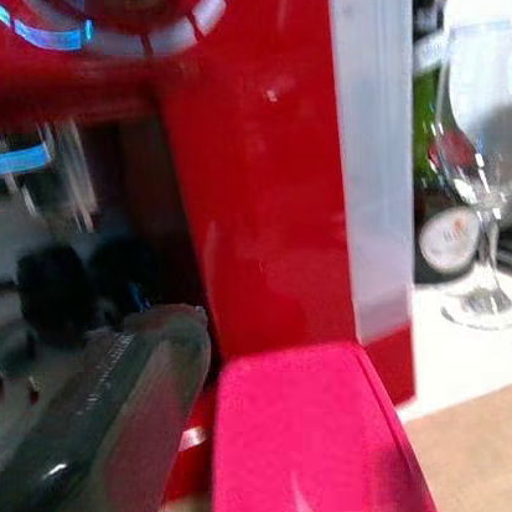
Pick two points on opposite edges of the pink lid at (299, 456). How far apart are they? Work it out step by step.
Physical span ≈ 6.7 cm
Edge pixels: (212, 468), (410, 441)
Span in pixels = √((410 − 212)² + (468 − 441)²) = 200 px
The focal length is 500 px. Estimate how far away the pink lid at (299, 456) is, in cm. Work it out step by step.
Depth = focal length × physical span ÷ span in pixels = 500 × 6.7 ÷ 200 = 16.8 cm
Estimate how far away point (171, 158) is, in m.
0.195
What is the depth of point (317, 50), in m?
0.194
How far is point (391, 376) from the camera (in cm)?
27.3
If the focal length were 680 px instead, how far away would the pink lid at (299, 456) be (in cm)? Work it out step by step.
Depth = focal length × physical span ÷ span in pixels = 680 × 6.7 ÷ 200 = 22.8 cm
